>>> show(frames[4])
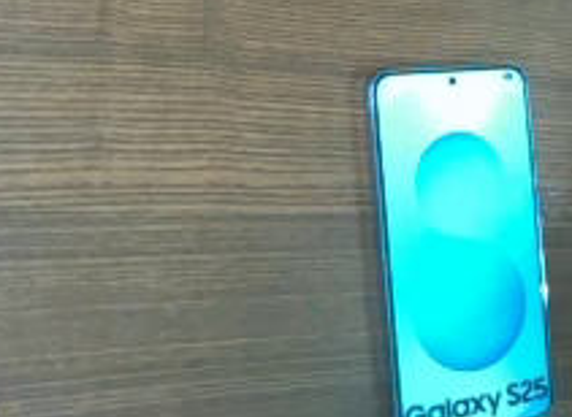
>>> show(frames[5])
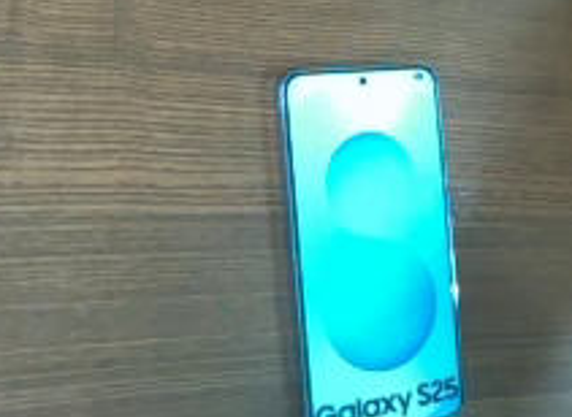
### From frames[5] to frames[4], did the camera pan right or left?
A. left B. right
A. left

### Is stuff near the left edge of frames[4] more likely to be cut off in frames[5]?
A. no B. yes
B. yes

